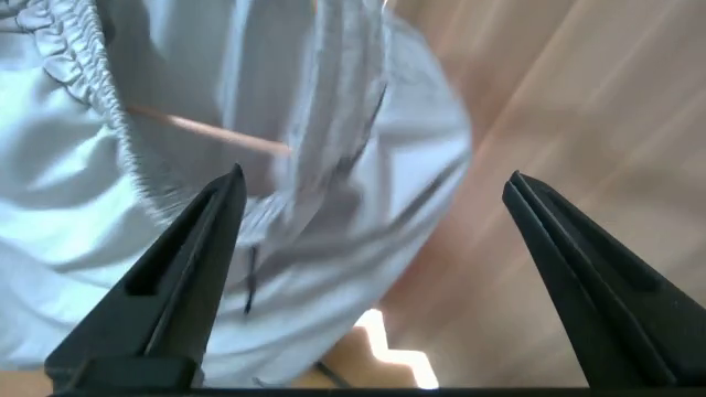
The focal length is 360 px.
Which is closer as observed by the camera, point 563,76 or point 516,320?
point 563,76

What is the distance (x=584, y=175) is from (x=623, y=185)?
50 mm

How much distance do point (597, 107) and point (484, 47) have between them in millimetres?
166

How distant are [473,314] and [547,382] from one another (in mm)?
211

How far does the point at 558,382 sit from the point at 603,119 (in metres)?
0.582

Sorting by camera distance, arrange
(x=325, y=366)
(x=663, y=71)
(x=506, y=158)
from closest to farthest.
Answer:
(x=663, y=71), (x=506, y=158), (x=325, y=366)

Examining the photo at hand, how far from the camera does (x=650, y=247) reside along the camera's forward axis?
1.695ft

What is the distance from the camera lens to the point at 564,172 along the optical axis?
0.533 m

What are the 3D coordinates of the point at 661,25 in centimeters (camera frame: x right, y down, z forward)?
(34.3, -19.2, 39.0)

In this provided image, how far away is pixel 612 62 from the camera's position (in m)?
0.431

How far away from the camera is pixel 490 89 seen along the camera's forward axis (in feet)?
1.703

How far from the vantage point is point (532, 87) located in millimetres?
491

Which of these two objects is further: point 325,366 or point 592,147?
point 325,366

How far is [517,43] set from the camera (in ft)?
1.535

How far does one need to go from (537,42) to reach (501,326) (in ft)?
1.893

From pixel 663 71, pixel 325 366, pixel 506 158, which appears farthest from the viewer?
pixel 325 366

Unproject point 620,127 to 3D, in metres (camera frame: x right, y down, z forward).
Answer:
(0.353, -0.095, 0.463)

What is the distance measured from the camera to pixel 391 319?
990mm

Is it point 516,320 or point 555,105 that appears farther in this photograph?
point 516,320

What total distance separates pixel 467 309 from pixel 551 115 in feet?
1.553

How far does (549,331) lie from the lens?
0.697 meters

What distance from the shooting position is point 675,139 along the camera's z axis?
438 mm

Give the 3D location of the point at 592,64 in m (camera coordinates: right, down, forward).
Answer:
(0.303, -0.169, 0.442)
